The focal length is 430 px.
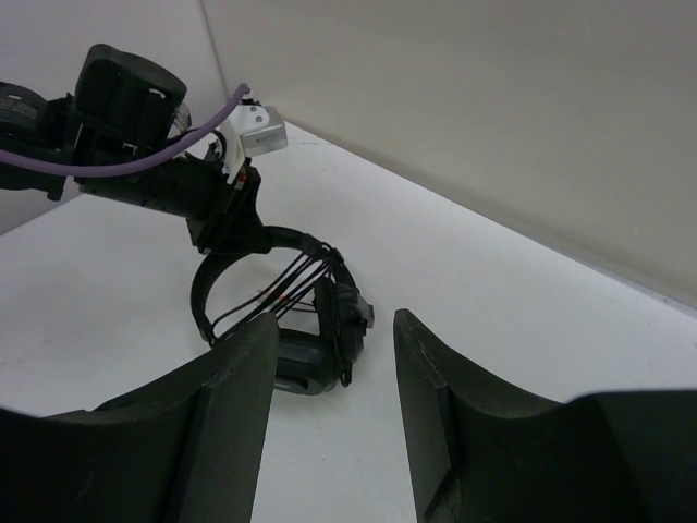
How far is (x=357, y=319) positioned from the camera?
0.43 metres

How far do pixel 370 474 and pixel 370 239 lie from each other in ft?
1.04

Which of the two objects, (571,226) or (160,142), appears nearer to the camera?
(160,142)

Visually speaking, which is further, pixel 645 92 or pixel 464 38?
pixel 464 38

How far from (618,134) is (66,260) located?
741 millimetres

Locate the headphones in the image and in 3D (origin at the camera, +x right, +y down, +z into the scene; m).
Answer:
[351,316], at (0.001, 0.051, 0.422)

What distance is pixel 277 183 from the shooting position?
0.72 m

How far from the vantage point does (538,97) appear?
0.49m

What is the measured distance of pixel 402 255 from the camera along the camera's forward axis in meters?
0.58

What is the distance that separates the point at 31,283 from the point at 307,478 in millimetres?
497

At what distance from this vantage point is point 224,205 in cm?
40.7

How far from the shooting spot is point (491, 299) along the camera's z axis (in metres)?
0.52

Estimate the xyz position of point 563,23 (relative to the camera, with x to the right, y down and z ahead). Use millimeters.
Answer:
(213, -241, 426)

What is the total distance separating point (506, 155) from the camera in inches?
22.11

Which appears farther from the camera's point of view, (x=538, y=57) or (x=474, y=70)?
(x=474, y=70)

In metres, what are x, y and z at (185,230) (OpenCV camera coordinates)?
(-0.253, -0.053, 0.659)

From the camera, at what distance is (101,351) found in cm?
51.7

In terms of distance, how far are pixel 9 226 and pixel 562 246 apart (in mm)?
926
